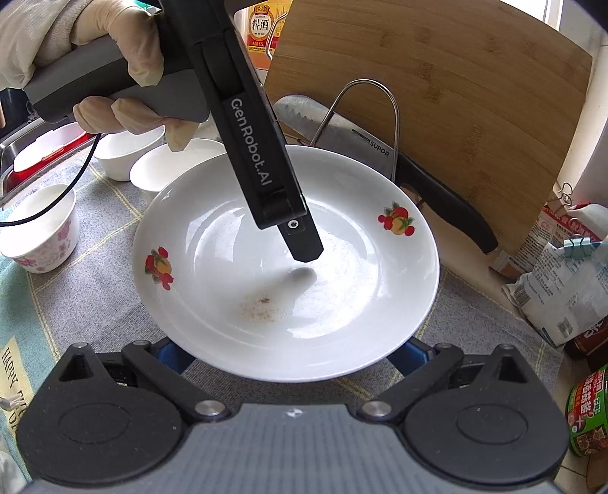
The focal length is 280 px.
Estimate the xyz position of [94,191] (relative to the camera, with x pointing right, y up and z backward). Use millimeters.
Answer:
(-271, 92, -303)

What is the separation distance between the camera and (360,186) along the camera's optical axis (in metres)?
0.184

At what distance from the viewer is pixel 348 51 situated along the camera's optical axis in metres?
0.243

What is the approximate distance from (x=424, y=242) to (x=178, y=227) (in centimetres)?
13.8

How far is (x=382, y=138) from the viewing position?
0.260 meters

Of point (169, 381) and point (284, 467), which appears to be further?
point (169, 381)

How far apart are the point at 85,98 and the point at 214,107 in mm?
99

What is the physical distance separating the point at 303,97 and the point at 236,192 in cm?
18.2

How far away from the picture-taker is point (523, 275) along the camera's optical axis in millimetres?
238

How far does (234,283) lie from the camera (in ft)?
0.481

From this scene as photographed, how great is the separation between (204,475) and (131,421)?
0.022 m

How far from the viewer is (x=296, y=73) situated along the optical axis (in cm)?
28.5

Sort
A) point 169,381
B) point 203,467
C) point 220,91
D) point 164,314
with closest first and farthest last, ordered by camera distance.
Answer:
point 203,467
point 169,381
point 220,91
point 164,314

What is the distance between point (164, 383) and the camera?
0.212ft

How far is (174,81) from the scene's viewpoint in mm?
117

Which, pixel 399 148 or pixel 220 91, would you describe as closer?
pixel 220 91

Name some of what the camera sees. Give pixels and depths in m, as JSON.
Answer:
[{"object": "plate stand small white bowls", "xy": [125, 156], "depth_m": 0.280}, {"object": "grey-blue checked cloth", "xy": [95, 296], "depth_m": 0.213}]

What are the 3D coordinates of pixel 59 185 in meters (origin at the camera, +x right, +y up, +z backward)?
(-0.273, 0.086, -0.232)
